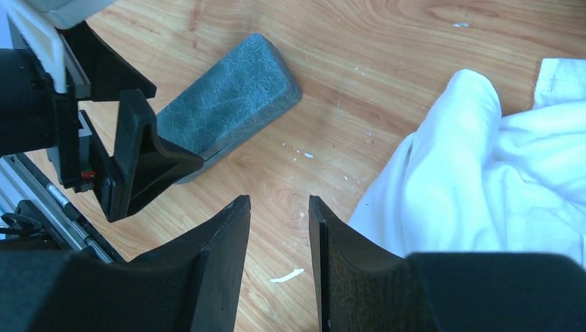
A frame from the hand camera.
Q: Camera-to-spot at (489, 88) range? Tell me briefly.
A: It's about 16.8 centimetres away.
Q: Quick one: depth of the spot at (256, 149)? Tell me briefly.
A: The spot at (256, 149) sits about 28.3 centimetres away.
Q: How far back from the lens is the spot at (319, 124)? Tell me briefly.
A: Approximately 25.9 centimetres.
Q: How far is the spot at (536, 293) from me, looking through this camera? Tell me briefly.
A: 3.1 centimetres, roughly.
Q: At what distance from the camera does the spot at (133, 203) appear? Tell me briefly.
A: 20.9 centimetres from the camera.
